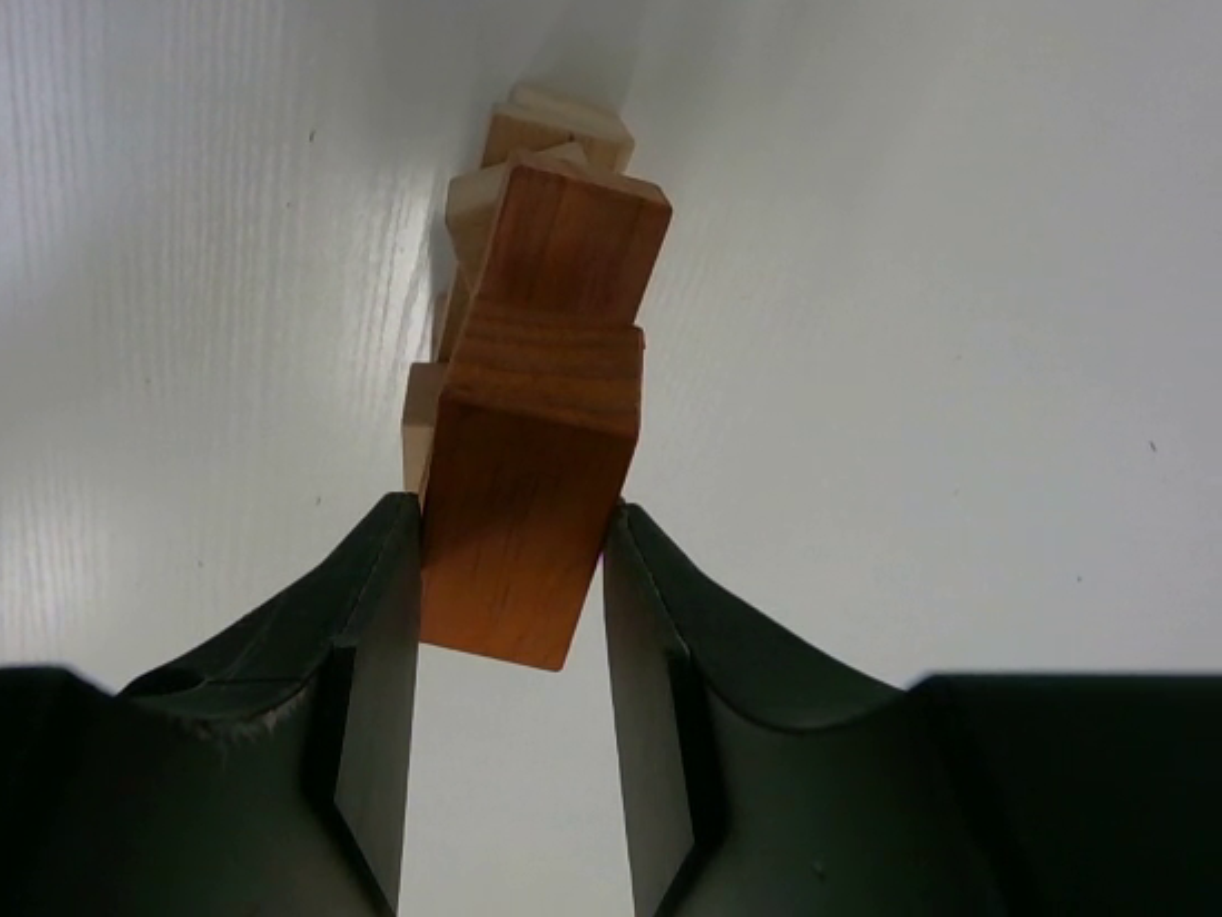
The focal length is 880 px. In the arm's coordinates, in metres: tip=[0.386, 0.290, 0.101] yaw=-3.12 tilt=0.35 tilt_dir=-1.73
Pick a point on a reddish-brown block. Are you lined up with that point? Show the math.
Reddish-brown block: at (521, 521)
Spot straight below the gripper: (509, 522)
Gap right in the image ~ 0.001 m
Gap up in the image ~ 0.006 m
Image right, in the arm's axes = (cos(yaw), sin(yaw)) = (cos(-3.12), sin(-3.12)) = (-1.000, -0.022)
Image up, in the arm's axes = (-sin(yaw), cos(yaw)) = (0.022, -1.000)
Move = gap right * image right + gap up * image up = 0.001 * (-1.000, -0.022) + 0.006 * (0.022, -1.000) = (-0.001, -0.006) m
New position = tip + move = (0.386, 0.290) + (-0.001, -0.006) = (0.385, 0.284) m
Distance to move = sqrt((-0.001)**2 + (-0.006)**2) = 0.006 m
Lined up (within 0.02 m)? 0.006 < 0.02, so yes
